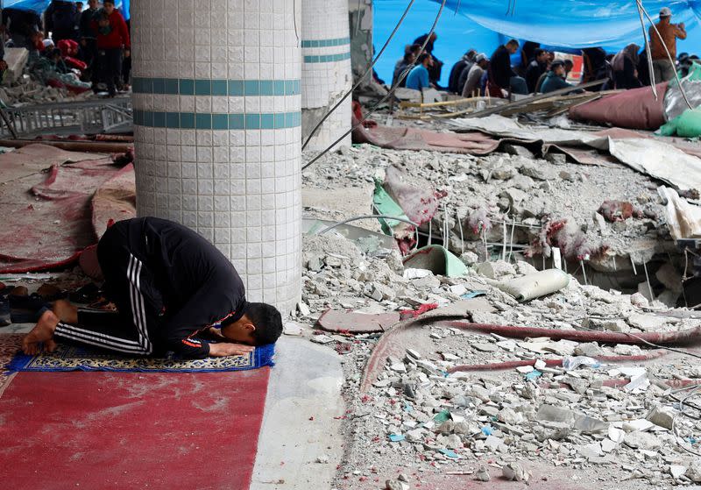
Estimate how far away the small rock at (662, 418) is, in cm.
369.7
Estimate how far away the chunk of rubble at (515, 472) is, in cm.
317.2
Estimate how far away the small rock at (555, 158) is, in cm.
962.5
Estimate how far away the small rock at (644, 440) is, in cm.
350.6
